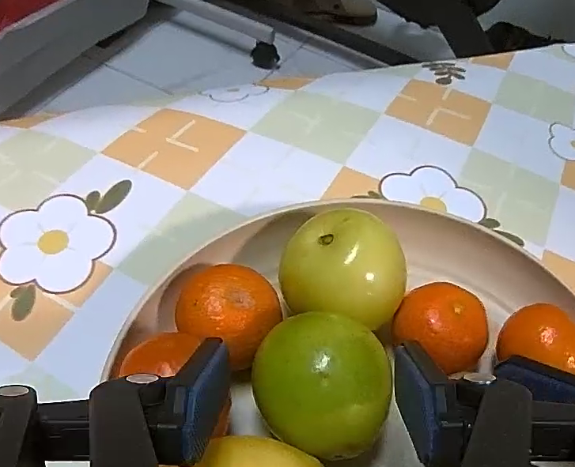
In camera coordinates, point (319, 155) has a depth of 0.307 m.
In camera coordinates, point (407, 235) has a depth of 0.248 m.
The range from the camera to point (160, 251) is 0.257 m.
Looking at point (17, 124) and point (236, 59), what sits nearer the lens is point (17, 124).
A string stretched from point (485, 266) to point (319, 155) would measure 0.108 m.
